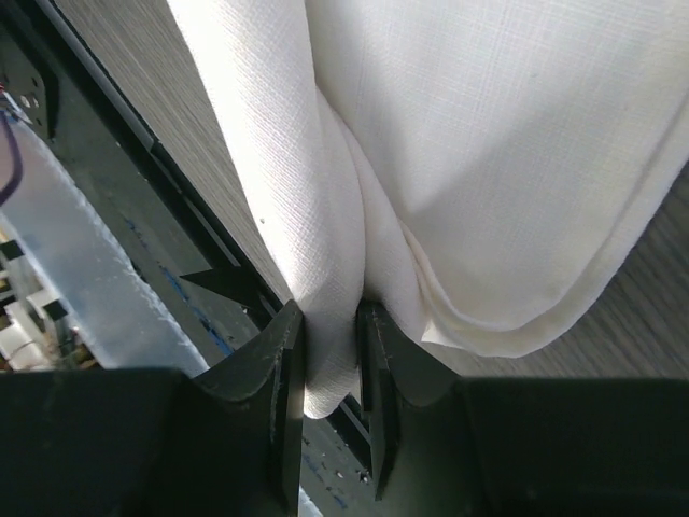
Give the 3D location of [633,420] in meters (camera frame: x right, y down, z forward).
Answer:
(0.022, 0.012, 0.032)

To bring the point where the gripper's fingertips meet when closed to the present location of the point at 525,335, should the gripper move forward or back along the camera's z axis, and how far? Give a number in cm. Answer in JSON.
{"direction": "back", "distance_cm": 1.8}

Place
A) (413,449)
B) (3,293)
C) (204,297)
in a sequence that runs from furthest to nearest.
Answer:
(3,293)
(204,297)
(413,449)

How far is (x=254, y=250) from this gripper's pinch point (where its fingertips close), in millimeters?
82

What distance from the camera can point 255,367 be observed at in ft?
0.27

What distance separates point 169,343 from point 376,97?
0.32 metres

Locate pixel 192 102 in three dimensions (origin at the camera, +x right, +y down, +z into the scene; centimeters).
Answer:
(-7.0, -7.0, 18.9)

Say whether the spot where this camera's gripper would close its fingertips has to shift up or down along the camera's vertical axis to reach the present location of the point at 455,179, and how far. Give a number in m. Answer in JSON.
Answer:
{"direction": "up", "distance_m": 0.041}

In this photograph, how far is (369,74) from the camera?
0.12 m

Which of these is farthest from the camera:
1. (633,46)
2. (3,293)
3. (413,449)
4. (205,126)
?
(3,293)

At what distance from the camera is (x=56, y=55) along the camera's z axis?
0.843ft

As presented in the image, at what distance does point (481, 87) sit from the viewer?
0.344 feet

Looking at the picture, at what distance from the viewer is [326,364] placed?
0.424 ft

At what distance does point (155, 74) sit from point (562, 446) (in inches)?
8.73

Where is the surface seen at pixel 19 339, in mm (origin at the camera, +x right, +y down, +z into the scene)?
(-611, 153, 780)

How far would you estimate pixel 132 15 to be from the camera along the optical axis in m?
0.19

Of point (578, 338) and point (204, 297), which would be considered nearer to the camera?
point (578, 338)

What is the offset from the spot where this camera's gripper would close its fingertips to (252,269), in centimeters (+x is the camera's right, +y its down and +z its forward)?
(-5.3, -1.1, 10.1)

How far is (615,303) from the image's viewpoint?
109mm

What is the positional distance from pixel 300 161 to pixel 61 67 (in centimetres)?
23.7

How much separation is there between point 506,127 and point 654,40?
0.108 feet

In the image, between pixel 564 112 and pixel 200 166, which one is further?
pixel 200 166

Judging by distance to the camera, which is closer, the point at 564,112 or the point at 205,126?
the point at 564,112

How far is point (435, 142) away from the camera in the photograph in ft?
0.40

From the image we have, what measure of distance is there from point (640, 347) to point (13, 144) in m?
0.48

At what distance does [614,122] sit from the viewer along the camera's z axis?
9.0 centimetres
